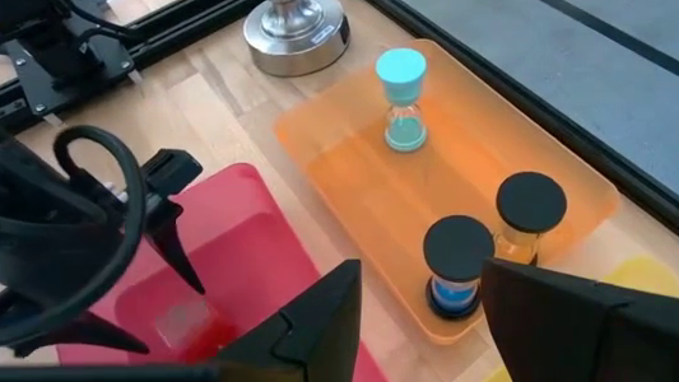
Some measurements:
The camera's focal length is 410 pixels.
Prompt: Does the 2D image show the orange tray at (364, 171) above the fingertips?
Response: yep

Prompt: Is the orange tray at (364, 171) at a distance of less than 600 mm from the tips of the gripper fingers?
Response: yep

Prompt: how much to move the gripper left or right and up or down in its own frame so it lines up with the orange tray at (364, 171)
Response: 37 mm to the left, 58 mm down

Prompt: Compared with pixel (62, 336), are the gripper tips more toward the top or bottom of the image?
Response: top

